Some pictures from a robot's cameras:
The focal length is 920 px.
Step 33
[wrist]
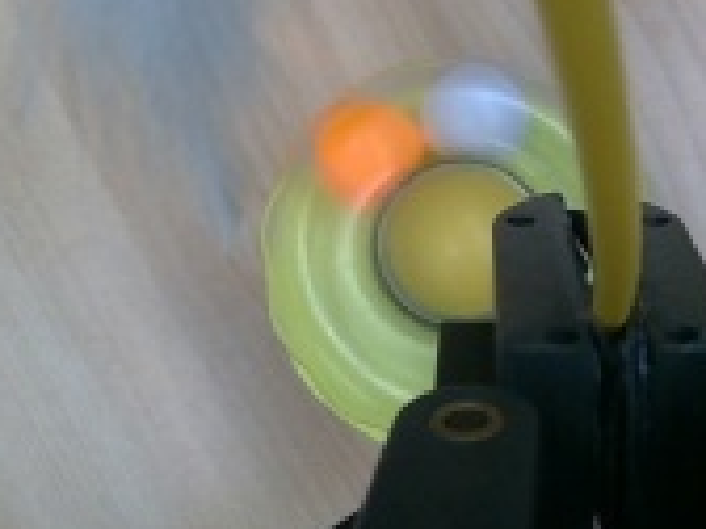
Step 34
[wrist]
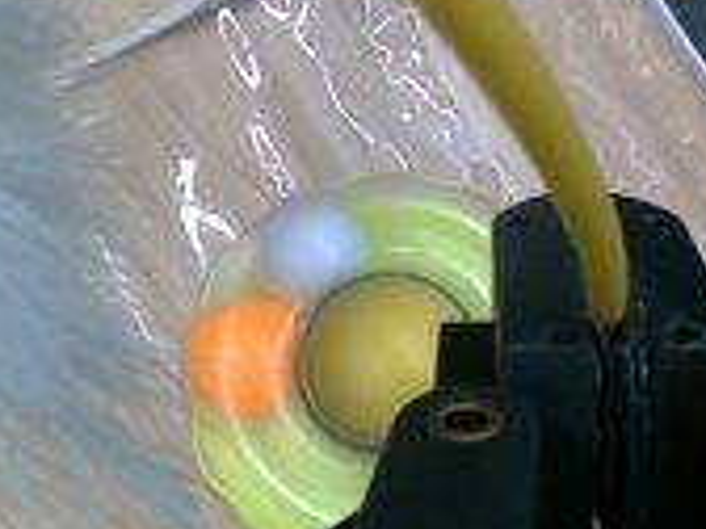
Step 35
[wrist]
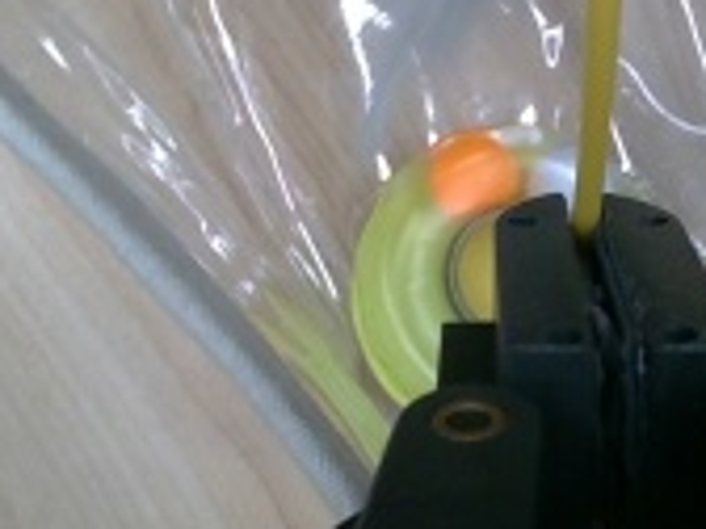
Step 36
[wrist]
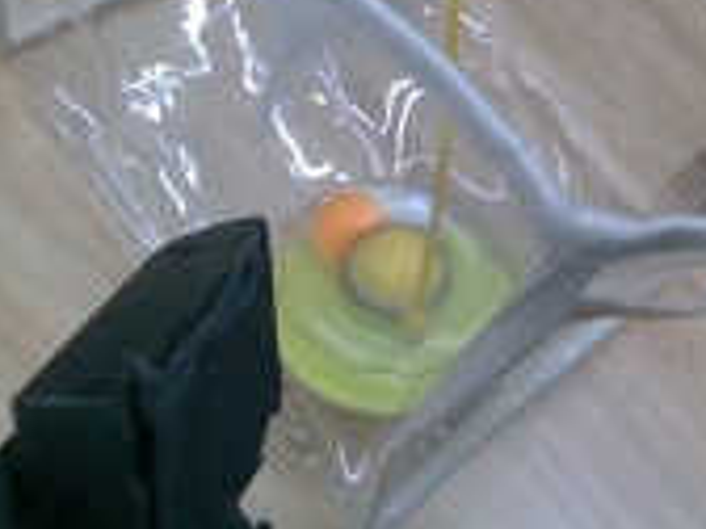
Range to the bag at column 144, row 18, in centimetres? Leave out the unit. 39.9
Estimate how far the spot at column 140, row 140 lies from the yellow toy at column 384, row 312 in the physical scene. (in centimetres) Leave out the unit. 11.8
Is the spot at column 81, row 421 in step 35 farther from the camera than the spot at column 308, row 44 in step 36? No
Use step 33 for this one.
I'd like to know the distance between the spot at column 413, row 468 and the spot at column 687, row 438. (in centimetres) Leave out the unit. 2.7
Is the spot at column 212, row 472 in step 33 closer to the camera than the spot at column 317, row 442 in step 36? Yes
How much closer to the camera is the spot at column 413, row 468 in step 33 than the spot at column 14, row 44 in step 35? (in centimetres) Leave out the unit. 22.7
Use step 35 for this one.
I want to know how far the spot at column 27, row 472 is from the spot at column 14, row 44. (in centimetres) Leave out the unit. 13.0
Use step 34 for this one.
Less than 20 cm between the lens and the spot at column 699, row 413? Yes
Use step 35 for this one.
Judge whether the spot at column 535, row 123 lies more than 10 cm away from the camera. Yes
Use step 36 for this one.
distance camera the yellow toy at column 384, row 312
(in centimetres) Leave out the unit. 36.0
